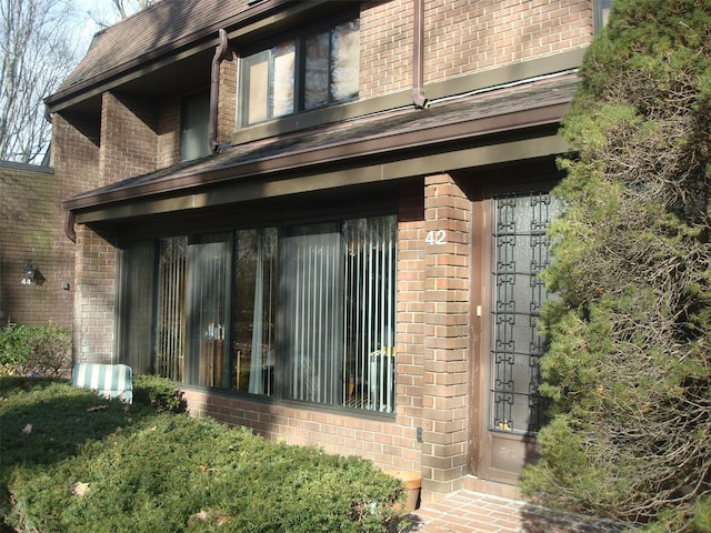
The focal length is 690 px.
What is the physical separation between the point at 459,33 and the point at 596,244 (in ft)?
16.0

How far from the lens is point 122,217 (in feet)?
34.1

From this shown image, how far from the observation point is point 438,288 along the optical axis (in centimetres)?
616

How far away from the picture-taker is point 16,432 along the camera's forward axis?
5.43m

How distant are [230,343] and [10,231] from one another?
7272 mm

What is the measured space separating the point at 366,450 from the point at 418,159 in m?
3.09

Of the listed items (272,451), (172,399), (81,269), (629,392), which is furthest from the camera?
(81,269)

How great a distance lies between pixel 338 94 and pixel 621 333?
648cm

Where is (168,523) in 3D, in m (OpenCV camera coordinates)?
(-0.95, 1.30, 3.47)

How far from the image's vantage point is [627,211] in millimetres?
3281

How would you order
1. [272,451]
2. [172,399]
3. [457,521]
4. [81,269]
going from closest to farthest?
[272,451] → [457,521] → [172,399] → [81,269]

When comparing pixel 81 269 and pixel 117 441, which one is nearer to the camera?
pixel 117 441

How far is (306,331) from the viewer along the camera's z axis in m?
8.18

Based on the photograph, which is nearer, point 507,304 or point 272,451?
point 272,451

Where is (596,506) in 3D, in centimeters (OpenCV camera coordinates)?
(119, 119, 339)

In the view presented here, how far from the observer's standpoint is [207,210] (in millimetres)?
9547

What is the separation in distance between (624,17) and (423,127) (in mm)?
2773

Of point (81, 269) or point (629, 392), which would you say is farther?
point (81, 269)

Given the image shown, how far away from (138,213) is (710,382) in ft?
28.0

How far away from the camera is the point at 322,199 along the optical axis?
8070 mm

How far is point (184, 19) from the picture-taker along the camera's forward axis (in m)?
12.0

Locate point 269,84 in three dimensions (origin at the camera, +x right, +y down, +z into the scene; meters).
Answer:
(-1.28, -2.70, 10.18)

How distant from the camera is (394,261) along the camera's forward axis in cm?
731
